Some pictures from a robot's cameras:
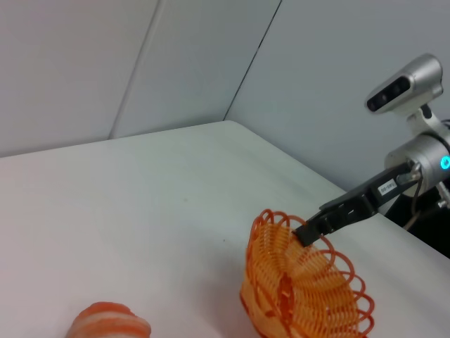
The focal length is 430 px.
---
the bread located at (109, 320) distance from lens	28.1 cm
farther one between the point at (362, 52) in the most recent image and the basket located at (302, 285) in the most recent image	The point at (362, 52) in the most recent image
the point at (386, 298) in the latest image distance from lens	56.5 cm
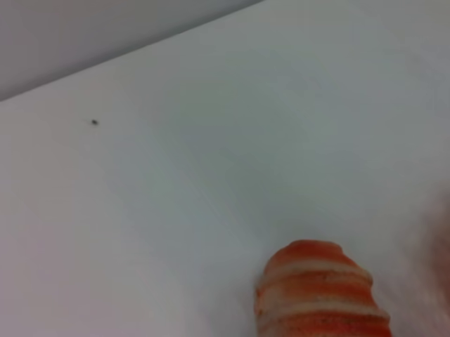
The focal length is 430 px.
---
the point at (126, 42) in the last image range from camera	36.0 cm
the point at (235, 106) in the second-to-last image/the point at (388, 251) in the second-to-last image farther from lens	The point at (235, 106) in the second-to-last image
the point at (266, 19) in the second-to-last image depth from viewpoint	83.4 cm
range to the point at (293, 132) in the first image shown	89.0 cm
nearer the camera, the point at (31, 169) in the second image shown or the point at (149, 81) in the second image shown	The point at (31, 169) in the second image shown
